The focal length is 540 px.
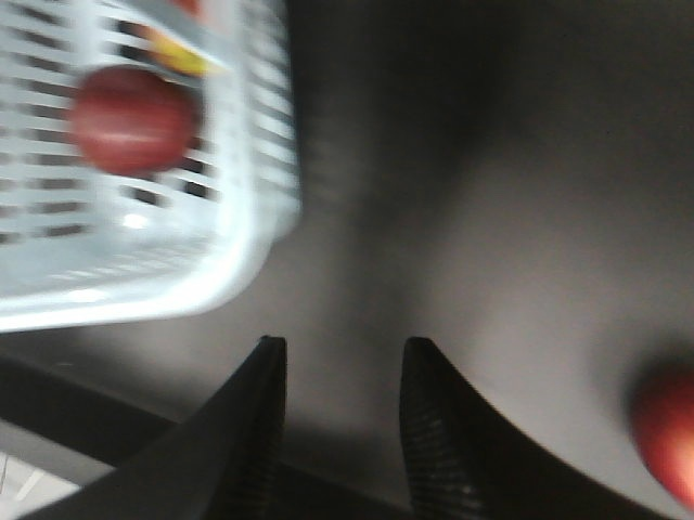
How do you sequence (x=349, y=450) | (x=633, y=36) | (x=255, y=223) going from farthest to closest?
(x=349, y=450) > (x=633, y=36) > (x=255, y=223)

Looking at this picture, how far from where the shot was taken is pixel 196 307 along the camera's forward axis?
0.840 feet

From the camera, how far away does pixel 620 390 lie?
14.33 inches

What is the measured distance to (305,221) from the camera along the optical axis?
39.6 centimetres

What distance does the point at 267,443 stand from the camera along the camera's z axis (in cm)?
11.4

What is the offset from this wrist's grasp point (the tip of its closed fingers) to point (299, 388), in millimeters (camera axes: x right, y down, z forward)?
(-37, 78, 288)

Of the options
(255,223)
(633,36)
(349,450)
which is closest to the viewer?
(255,223)

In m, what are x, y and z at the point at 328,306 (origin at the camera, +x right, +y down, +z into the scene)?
(-0.015, 0.045, 0.400)

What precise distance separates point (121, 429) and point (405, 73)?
337 millimetres

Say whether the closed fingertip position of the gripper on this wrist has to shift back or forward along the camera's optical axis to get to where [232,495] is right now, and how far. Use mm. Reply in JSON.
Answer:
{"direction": "back", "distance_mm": 35}

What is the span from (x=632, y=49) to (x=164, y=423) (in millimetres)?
431

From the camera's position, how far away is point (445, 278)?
0.381 metres

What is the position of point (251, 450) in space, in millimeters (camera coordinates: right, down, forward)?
(-18, 37, 98)

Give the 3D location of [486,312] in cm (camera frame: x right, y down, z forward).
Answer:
(9.6, 4.7, 37.8)

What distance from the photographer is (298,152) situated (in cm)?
39.5

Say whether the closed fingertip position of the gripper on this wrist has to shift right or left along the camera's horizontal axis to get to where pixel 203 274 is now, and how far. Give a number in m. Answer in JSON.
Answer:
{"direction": "left", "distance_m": 0.070}

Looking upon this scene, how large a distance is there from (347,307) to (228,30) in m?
0.217

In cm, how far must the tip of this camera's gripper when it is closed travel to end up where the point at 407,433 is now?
1.9

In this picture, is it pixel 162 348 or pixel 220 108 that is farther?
pixel 162 348

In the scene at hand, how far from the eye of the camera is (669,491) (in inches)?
12.44

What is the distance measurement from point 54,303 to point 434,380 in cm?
23.9

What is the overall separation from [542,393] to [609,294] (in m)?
0.081

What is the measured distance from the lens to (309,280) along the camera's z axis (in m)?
0.401

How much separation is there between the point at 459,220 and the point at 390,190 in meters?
0.052

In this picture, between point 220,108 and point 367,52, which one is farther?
point 367,52

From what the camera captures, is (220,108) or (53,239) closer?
(220,108)

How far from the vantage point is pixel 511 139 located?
1.199 feet
